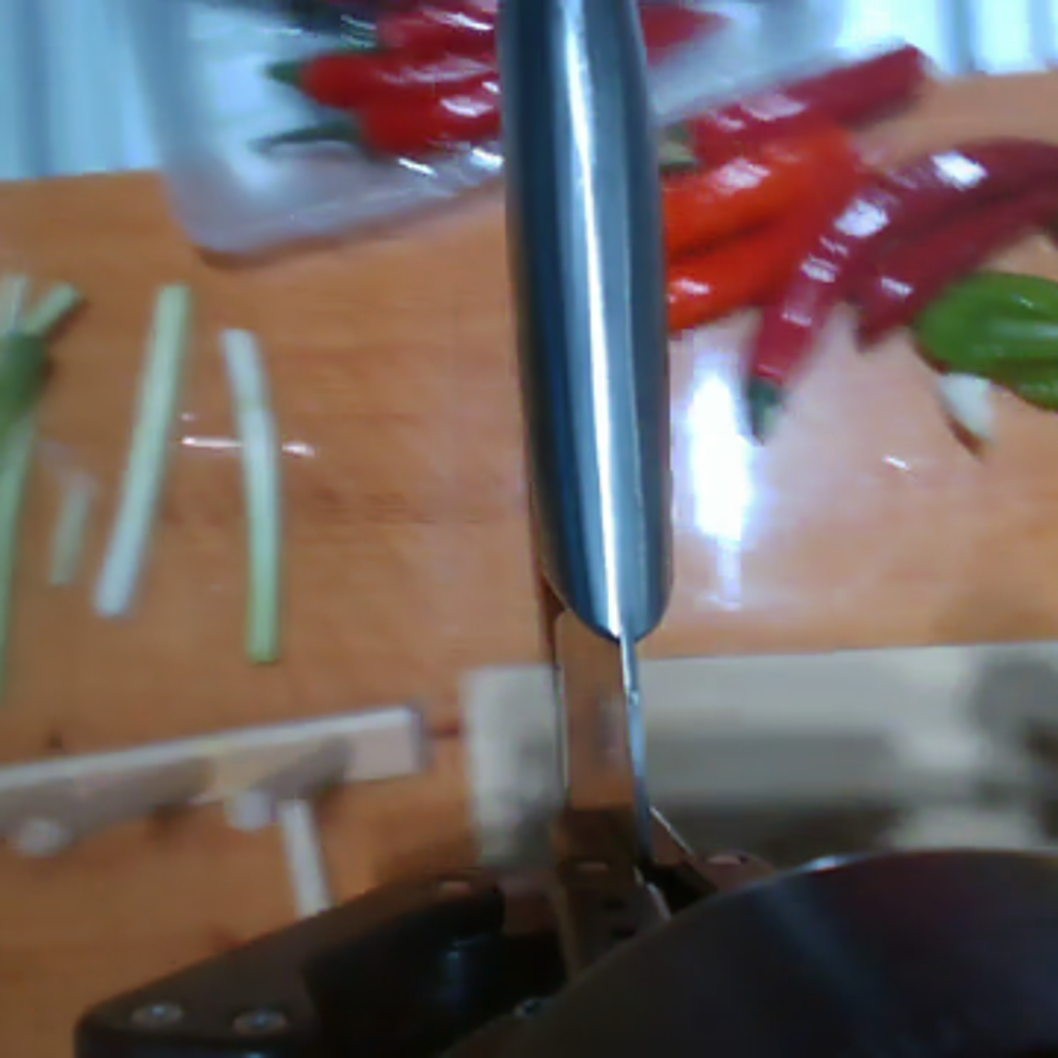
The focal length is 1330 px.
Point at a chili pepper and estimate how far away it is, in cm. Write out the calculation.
Location: (1006, 333)
Edges: (1014, 392), (1057, 286)
Span in the image = √((1057 − 1014)² + (392 − 286)²) = 114 px
Actual span ≈ 2.9 cm
Distance = focal length × actual span / span in the image = 1330 × 2.9 / 114 = 33.8 cm
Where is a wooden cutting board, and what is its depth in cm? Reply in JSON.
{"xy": [865, 539], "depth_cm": 36.7}
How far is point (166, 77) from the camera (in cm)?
40.6
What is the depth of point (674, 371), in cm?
37.8
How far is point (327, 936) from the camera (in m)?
0.12
